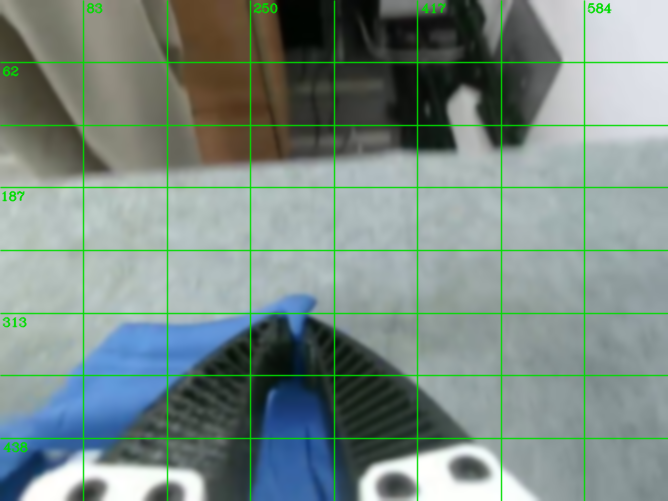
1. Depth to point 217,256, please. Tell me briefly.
Measured from the camera, point 217,256 is 345 millimeters away.
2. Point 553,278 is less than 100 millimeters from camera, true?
no
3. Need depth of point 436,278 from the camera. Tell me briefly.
The camera's distance to point 436,278 comes out to 317 millimeters.
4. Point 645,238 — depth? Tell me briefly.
Measured from the camera, point 645,238 is 310 millimeters away.
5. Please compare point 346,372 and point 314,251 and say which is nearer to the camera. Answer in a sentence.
Point 346,372 and point 314,251 differ in depth, and the closer of them is point 346,372.
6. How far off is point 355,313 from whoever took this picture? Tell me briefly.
Point 355,313 appears at a camera distance of 311 millimeters.
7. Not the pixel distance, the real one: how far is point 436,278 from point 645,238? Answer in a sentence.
A straight line from point 436,278 to point 645,238 would be 137 millimeters long.
